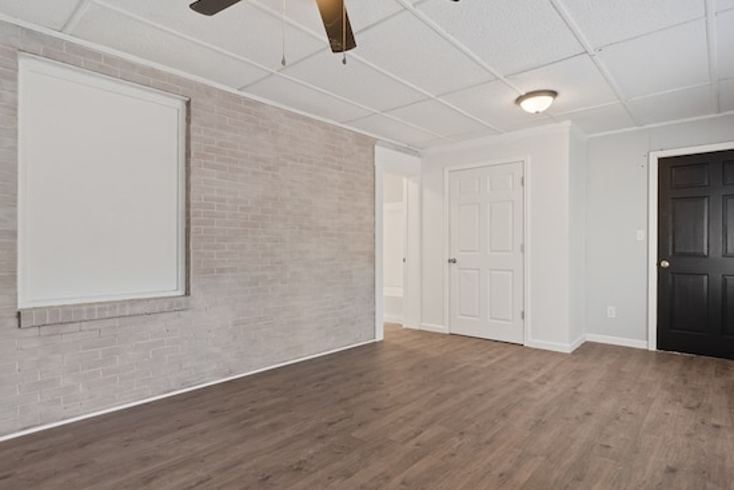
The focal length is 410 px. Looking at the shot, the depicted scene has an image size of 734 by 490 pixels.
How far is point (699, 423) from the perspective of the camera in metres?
2.76

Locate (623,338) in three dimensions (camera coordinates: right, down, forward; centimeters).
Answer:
(299, 109, 483)

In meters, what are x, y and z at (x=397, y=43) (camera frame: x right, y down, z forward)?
(0.20, -1.35, 2.75)

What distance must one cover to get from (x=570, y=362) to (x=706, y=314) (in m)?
1.58

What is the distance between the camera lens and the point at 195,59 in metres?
3.05

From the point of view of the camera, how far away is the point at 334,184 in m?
4.59

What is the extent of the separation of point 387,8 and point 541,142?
3.01 metres

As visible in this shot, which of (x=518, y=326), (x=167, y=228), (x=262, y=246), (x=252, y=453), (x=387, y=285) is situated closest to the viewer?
(x=252, y=453)

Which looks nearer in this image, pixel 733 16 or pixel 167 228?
pixel 733 16

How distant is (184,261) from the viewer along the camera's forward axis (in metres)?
3.39

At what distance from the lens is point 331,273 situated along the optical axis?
180 inches

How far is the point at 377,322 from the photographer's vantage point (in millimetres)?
5131

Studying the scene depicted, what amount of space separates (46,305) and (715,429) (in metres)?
4.42

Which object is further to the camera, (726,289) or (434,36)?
(726,289)

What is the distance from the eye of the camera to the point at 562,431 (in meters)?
2.65

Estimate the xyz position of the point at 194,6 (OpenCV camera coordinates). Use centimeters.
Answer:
(-81, -112, 193)

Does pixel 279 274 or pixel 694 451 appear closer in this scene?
pixel 694 451

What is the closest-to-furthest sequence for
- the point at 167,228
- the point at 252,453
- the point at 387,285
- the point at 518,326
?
the point at 252,453 → the point at 167,228 → the point at 518,326 → the point at 387,285

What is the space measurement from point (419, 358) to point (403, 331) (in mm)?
1333

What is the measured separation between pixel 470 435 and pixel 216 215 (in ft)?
8.48

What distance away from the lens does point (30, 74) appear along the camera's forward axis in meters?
2.65

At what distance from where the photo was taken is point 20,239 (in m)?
2.60

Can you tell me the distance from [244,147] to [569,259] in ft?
11.8
